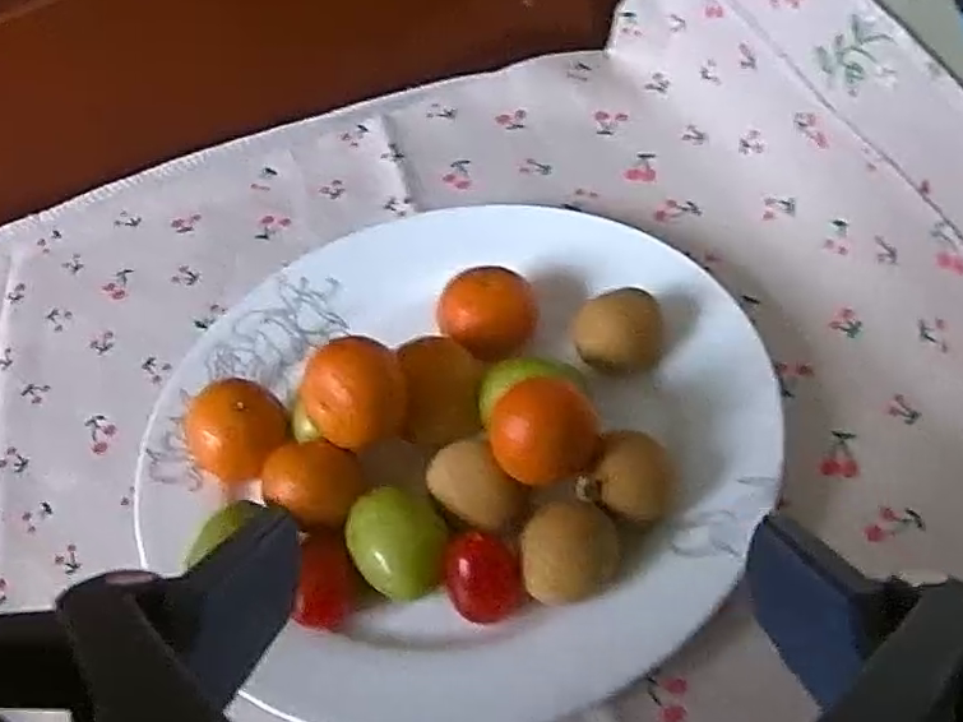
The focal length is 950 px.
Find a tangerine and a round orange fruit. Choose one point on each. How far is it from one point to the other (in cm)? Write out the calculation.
Tangerine: at (487, 309), depth ≈ 31.2 cm
Round orange fruit: at (353, 390), depth ≈ 26.8 cm
Gap across the image ≈ 4.3 cm
Depth gap = 31.2 − 26.8 = 4.4 cm
Distance = √(gap across the image² + depth gap²) = √(4.3² + 4.4²) = 6.2 cm
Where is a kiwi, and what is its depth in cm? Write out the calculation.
Position in the image: (566, 545)
Edge pixels: (567, 499), (573, 601)
Size in the image = √((573 − 567)² + (601 − 499)²) = 102 px
Real size ≈ 2.8 cm
Distance from the camera = focal length × real size / size in the image = 950 × 2.8 / 102 = 26.1 cm
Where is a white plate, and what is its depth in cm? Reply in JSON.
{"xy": [410, 672], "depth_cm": 24.2}
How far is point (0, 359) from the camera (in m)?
0.367
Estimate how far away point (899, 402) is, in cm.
29.4
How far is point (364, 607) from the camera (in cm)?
26.3
